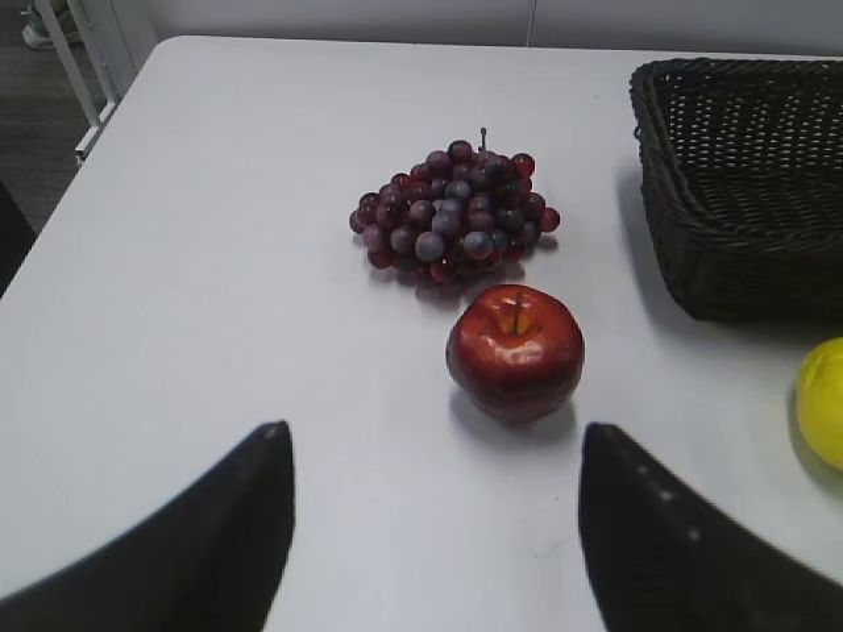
The breadth of the dark red apple located at (515, 350) is about 68 millimetres.
The lemon located at (822, 399) and the black basket located at (685, 211) are 118 millimetres apart.
Looking through the camera, the black basket located at (685, 211) is about 355 millimetres away.
